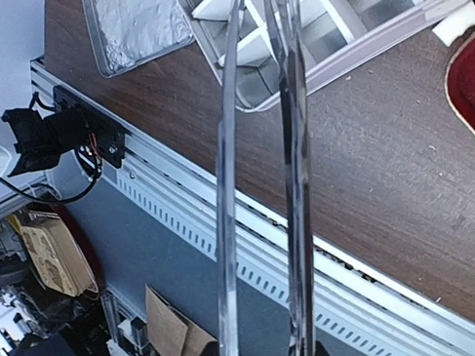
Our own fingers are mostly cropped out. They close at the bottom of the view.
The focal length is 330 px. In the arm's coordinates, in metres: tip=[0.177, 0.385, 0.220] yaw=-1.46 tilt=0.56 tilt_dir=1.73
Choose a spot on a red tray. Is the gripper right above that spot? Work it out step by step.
Red tray: pixel (472, 67)
Where the gripper would land: (399, 150)
Error right in the picture ≈ 0.048 m
Error up in the picture ≈ 0.073 m
Picture right, in the arm's axes = (cos(yaw), sin(yaw)) = (cos(-1.46), sin(-1.46)) = (0.111, -0.994)
Picture up, in the arm's axes = (-sin(yaw), cos(yaw)) = (0.994, 0.111)
Move = error right × picture right + error up × picture up = 0.048 × (0.111, -0.994) + 0.073 × (0.994, 0.111) = (0.078, -0.040) m
Target = tip + move = (0.177, 0.385) + (0.078, -0.040) = (0.255, 0.345) m
Length of the move = √(0.078² + (-0.040)²) = 0.088 m
Lined up (within 0.02 m)? 0.088 ≥ 0.02, so no
